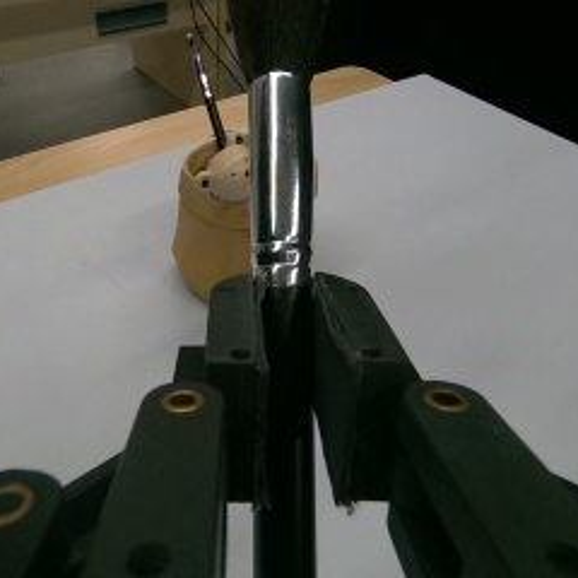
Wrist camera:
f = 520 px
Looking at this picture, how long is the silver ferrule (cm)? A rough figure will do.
around 4 cm
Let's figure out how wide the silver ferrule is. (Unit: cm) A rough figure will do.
around 1 cm
